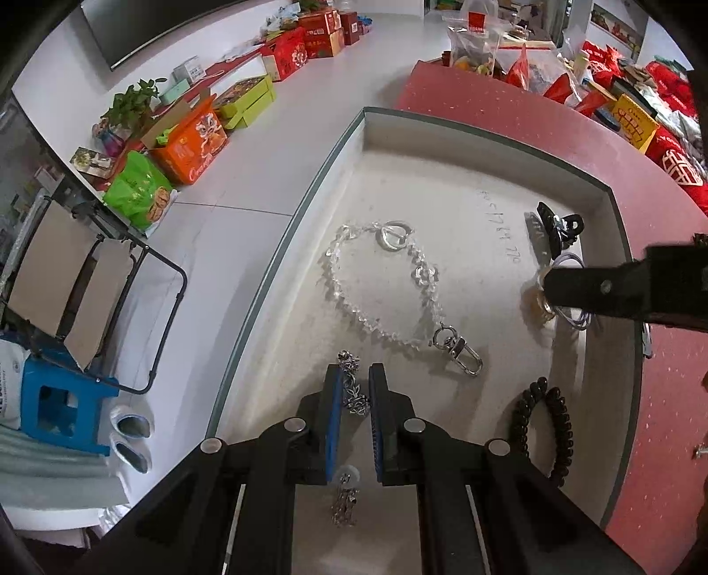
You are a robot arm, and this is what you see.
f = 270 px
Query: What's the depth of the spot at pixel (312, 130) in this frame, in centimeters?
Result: About 106.9cm
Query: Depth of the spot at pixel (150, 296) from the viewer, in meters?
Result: About 0.831m
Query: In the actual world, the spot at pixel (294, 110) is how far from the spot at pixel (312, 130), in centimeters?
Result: About 28.8cm
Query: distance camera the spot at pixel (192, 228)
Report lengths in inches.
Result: About 36.1in
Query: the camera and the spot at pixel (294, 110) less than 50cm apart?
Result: No
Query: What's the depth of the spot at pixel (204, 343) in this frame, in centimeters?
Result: About 74.2cm
